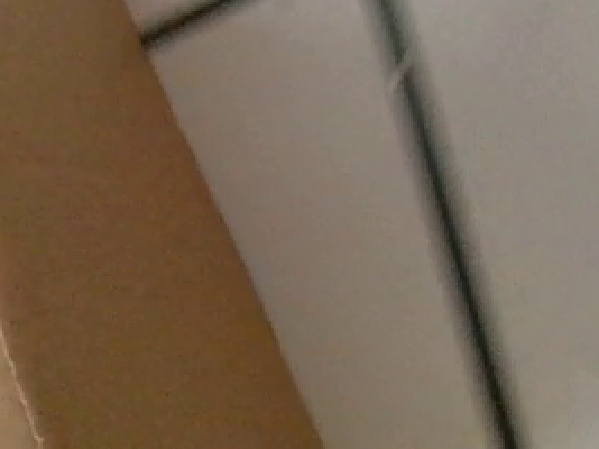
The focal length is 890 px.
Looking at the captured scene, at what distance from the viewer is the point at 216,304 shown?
12.9 centimetres

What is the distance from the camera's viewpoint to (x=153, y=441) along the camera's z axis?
4.11 inches

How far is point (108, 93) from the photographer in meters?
0.133

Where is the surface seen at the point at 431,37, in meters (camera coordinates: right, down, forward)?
(0.018, -0.026, 0.126)

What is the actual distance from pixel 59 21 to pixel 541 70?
0.069 meters

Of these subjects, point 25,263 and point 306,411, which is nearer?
point 25,263

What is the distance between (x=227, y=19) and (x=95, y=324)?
5.9 centimetres

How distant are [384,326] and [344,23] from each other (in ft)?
0.146

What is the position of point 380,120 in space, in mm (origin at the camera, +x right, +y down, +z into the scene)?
(11, -15, 130)

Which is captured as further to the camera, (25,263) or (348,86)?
(348,86)

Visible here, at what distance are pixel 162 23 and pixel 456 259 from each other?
0.206 ft

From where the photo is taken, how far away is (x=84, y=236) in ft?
0.368

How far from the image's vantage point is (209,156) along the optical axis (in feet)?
0.469

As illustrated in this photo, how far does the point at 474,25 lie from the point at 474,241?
2.9cm

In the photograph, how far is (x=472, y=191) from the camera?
123mm

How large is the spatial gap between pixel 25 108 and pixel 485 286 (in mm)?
66

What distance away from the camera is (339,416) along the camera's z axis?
132 mm

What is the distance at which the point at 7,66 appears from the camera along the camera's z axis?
116 millimetres

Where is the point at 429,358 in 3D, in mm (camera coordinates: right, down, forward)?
(18, 18, 126)

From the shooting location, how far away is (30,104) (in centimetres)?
11.6
